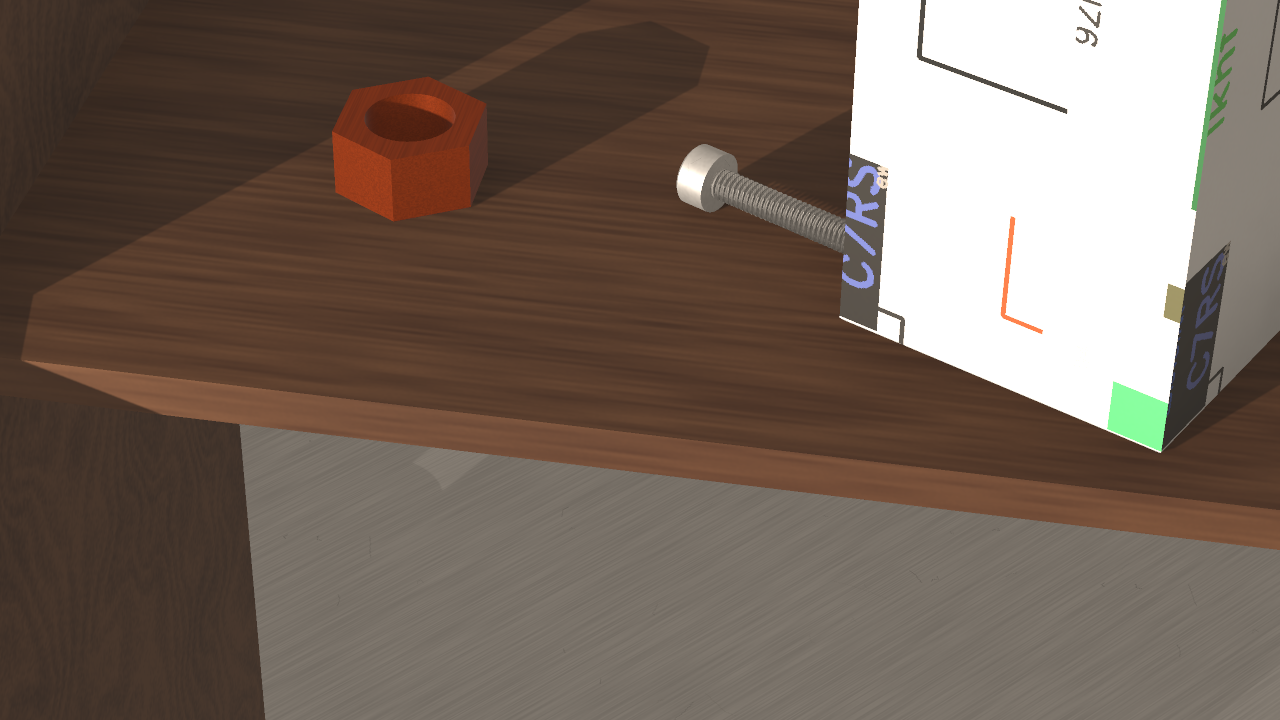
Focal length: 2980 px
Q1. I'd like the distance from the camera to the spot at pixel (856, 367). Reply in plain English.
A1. I'd estimate 51.1 cm.

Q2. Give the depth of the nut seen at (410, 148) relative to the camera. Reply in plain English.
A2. The nut seen at (410, 148) sits about 54.0 cm away.

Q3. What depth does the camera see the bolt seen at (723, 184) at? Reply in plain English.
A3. Depth: 54.3 cm.

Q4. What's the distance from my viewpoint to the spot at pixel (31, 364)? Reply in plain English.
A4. That's 51.0 cm.

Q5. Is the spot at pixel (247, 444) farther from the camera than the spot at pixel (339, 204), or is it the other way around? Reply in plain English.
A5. The spot at pixel (247, 444) is farther.

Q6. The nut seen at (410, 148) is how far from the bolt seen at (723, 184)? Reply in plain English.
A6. 5.7 cm

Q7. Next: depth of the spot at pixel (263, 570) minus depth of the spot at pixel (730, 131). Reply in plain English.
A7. The spot at pixel (263, 570) is 31.4 cm farther back.

